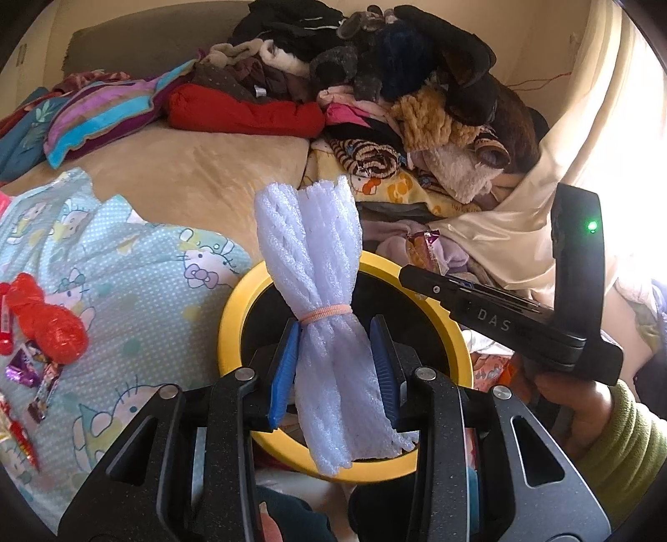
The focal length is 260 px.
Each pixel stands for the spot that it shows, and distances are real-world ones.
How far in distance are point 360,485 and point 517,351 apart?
153 millimetres

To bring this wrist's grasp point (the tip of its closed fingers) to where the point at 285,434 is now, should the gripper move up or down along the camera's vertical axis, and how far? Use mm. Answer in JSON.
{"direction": "down", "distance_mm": 90}

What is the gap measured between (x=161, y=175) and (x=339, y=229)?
461 mm

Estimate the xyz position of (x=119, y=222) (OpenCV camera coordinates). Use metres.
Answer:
(-0.293, -0.059, 0.258)

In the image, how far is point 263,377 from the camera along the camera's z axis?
0.246ft

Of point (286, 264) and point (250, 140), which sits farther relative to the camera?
point (250, 140)

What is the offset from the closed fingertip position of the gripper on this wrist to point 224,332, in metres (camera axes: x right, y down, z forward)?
(-0.091, 0.022, 0.067)

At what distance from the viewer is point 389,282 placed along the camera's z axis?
342 millimetres

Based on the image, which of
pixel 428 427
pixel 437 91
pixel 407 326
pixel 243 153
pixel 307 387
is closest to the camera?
pixel 428 427

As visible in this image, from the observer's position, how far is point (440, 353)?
0.289m

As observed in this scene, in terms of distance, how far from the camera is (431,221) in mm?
836

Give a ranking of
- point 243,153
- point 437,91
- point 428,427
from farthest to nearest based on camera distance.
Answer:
point 437,91 → point 243,153 → point 428,427

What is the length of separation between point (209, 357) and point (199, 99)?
703 mm

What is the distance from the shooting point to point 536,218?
2.041 ft

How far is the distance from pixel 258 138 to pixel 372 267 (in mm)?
551

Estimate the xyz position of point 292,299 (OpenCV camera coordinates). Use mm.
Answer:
(-19, 16, 117)

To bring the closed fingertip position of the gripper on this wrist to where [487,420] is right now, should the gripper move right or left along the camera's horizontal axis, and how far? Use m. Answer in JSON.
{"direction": "right", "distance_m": 0.047}

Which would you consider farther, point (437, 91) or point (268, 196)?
point (437, 91)

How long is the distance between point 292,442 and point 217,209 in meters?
0.347

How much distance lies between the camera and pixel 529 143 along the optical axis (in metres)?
0.628

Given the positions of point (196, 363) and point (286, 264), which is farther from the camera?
point (196, 363)

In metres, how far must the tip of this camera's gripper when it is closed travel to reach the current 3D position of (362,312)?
0.226

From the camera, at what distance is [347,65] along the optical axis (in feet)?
2.023

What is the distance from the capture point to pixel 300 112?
2.296ft

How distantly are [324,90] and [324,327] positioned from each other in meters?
0.820

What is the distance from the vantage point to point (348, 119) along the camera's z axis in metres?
0.732

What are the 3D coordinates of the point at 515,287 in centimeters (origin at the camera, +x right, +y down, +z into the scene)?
(52.0, 6.4, 59.6)
